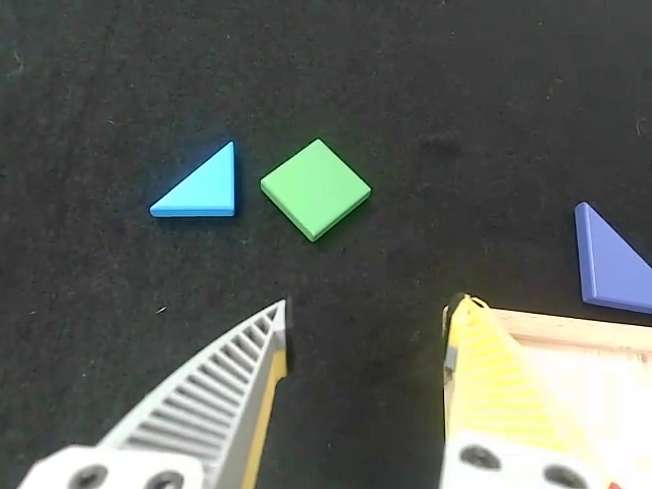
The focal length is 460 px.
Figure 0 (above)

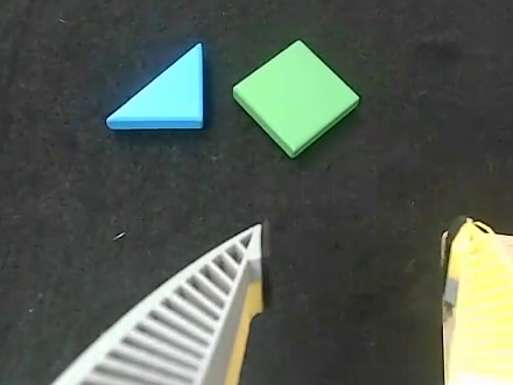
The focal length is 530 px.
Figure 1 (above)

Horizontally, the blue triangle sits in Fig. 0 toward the left.
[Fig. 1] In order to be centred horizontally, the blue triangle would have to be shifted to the right.
